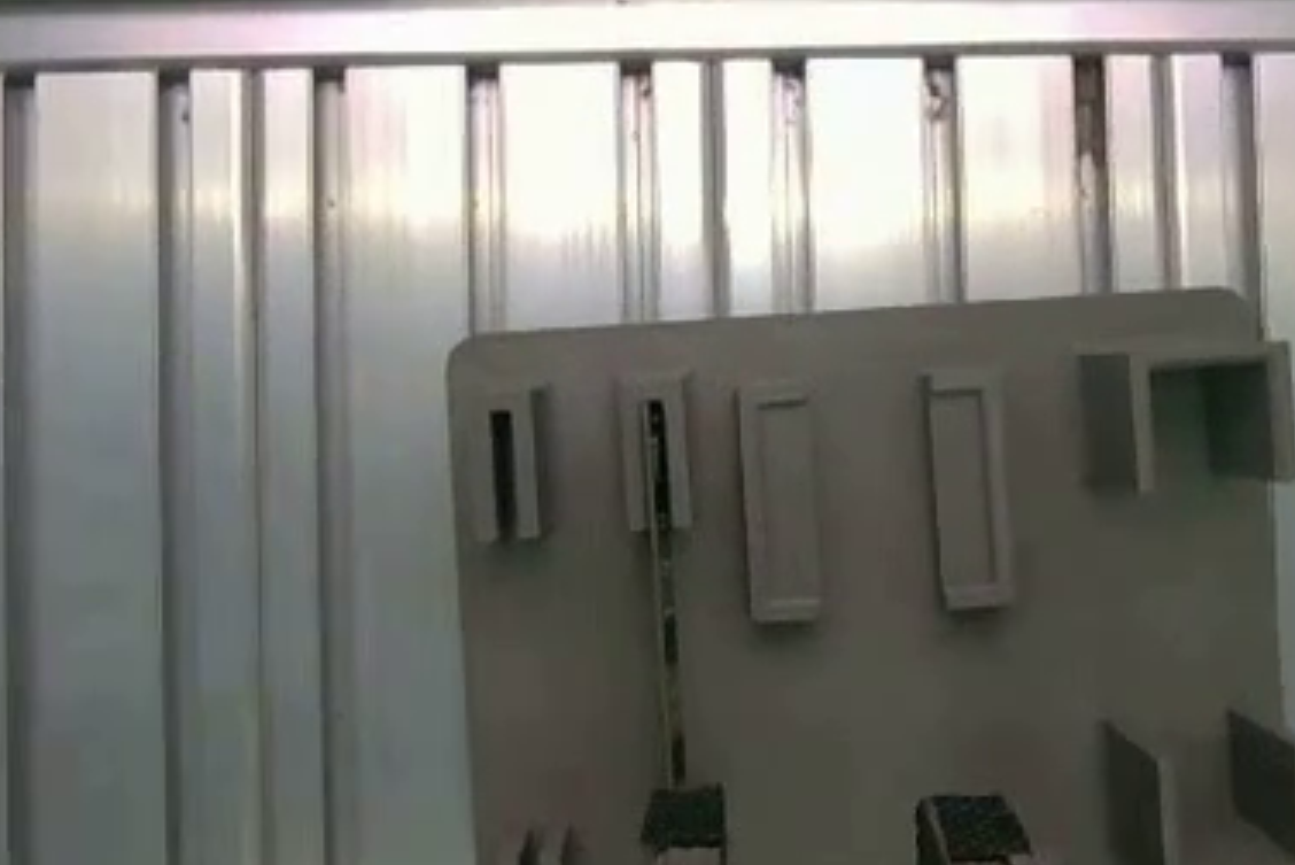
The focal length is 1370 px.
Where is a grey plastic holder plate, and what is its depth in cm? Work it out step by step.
Position in the image: (972, 542)
Edge pixels: (475, 743), (1279, 690)
Size in pixels = √((1279 − 475)² + (743 − 690)²) = 806 px
Physical size ≈ 20.5 cm
Depth = focal length × physical size ÷ size in pixels = 1370 × 20.5 ÷ 806 = 34.8 cm
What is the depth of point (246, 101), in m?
0.355
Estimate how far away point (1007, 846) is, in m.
0.144
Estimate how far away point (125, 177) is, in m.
0.352
